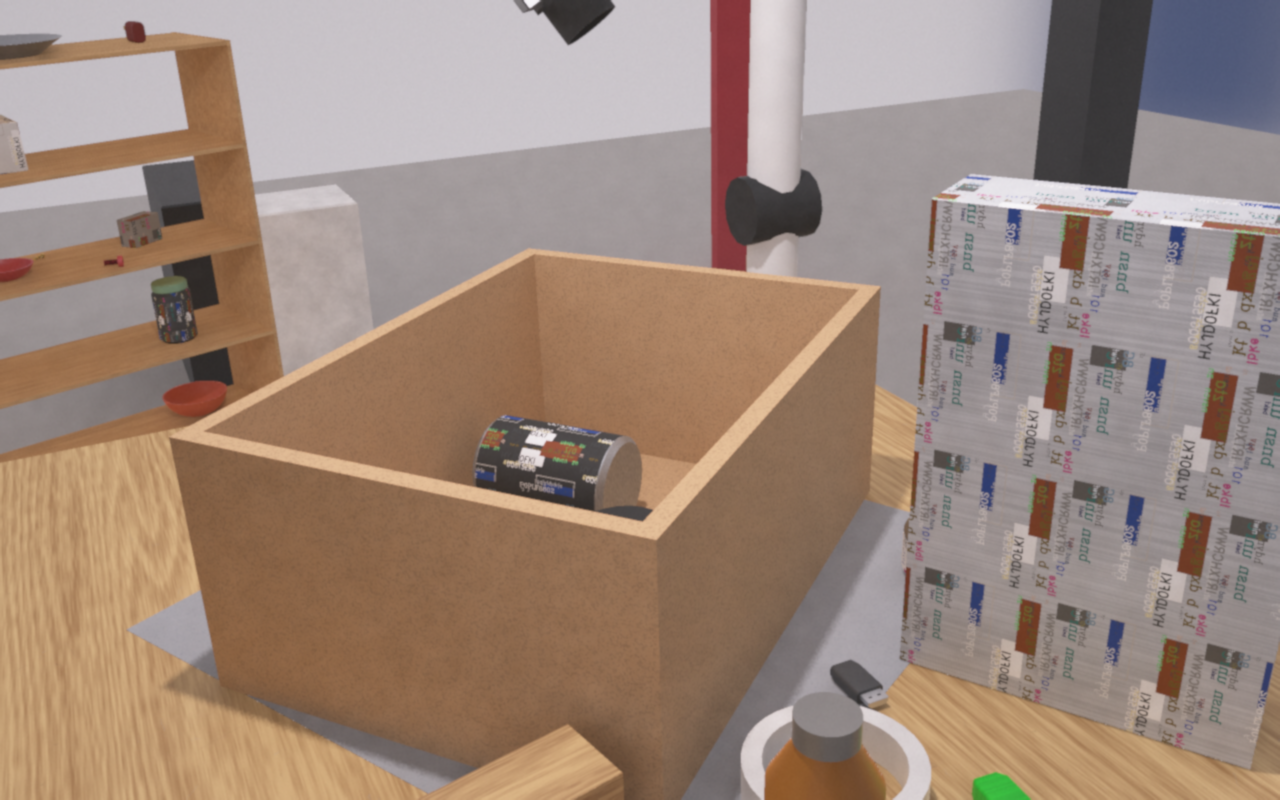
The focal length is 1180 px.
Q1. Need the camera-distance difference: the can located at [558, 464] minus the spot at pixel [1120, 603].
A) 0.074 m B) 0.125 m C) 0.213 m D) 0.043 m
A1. C) 0.213 m

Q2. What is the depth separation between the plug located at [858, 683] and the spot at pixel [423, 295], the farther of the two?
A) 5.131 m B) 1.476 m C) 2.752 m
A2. C) 2.752 m

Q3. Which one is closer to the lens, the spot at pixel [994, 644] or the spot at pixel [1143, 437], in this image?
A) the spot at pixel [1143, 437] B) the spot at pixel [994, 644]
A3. A) the spot at pixel [1143, 437]

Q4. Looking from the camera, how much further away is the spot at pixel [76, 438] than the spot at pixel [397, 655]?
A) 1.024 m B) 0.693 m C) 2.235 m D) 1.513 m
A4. D) 1.513 m

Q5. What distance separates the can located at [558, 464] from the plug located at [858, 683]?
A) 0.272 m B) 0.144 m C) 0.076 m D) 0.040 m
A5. A) 0.272 m

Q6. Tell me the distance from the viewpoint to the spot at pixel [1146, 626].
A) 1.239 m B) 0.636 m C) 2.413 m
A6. B) 0.636 m

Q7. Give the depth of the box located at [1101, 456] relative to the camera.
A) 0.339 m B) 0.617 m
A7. B) 0.617 m

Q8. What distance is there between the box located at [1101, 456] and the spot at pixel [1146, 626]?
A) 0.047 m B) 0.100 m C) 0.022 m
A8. B) 0.100 m

